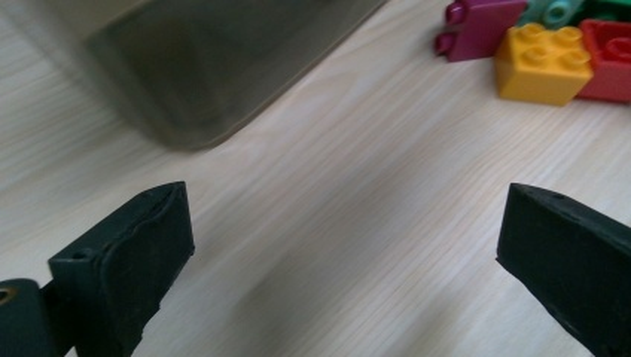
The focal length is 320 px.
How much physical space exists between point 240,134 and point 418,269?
0.098 meters

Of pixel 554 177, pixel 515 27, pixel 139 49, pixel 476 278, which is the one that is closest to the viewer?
pixel 139 49

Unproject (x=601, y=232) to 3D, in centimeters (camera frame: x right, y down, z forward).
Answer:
(5.6, 1.1, 6.2)

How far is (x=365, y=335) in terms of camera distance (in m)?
0.111

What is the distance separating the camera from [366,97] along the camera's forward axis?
0.163 m

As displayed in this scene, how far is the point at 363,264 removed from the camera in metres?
0.123

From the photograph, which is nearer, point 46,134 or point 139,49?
point 139,49

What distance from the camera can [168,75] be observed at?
0.109 m

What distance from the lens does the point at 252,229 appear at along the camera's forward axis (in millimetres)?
130

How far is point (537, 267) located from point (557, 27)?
141 millimetres

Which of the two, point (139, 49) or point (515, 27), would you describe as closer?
point (139, 49)

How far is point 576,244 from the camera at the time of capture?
0.066m

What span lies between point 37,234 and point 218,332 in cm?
8.4

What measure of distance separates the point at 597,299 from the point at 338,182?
9.2 cm

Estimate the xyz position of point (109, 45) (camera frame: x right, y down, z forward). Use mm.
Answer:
(-61, -39, 95)

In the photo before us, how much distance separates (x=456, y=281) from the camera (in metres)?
0.118

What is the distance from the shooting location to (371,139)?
0.151 m

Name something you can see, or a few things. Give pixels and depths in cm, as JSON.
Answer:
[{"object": "red brick", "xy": [610, 51], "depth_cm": 14.4}, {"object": "magenta brick", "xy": [476, 23], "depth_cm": 15.5}, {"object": "orange brick", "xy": [543, 63], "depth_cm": 14.5}]
